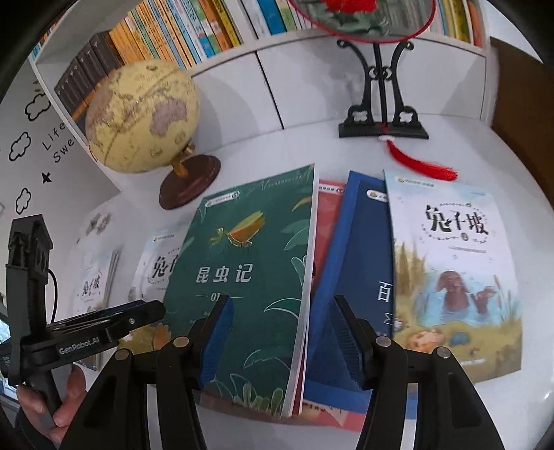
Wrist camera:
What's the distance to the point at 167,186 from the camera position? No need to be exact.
Approx. 0.35 m.

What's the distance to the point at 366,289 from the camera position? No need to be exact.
Approx. 0.15 m.

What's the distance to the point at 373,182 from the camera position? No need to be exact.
Approx. 0.21 m.

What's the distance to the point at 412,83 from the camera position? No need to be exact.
Approx. 0.25 m.

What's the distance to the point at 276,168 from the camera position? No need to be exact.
Approx. 0.31 m.

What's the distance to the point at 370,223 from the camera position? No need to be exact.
Approx. 0.18 m.

